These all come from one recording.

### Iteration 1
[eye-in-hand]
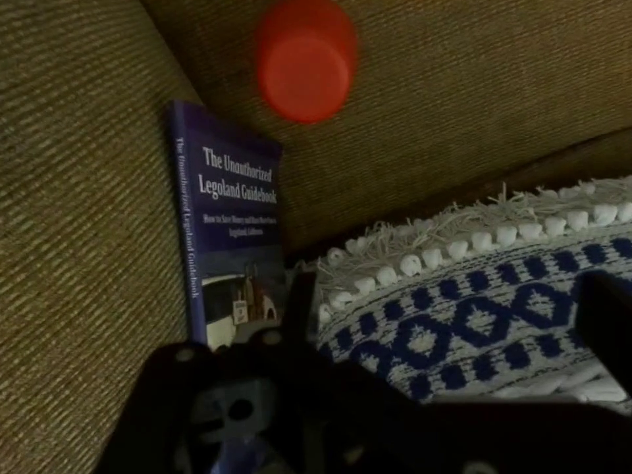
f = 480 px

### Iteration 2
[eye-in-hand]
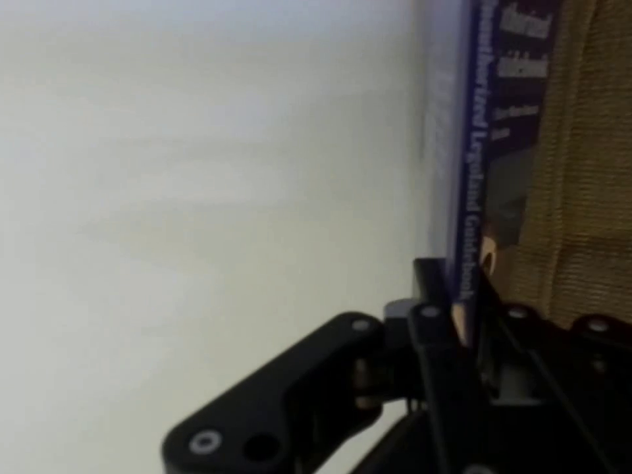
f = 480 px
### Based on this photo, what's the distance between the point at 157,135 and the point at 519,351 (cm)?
31.3 cm

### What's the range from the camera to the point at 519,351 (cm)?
I'd say 10.5 cm.

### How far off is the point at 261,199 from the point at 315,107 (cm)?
Estimated: 8.4 cm.

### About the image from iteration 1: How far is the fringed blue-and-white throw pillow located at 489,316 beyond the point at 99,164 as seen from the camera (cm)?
By about 9.1 cm.

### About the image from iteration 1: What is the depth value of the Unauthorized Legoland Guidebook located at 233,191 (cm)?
I'd say 32.2 cm.

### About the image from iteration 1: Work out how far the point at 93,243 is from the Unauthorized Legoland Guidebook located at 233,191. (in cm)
Approximately 11.5 cm.

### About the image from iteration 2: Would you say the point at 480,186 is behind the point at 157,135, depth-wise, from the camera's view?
No.

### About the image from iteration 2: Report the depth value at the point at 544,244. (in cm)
30.2 cm from the camera.

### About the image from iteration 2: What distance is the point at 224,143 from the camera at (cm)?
Around 37.1 cm.

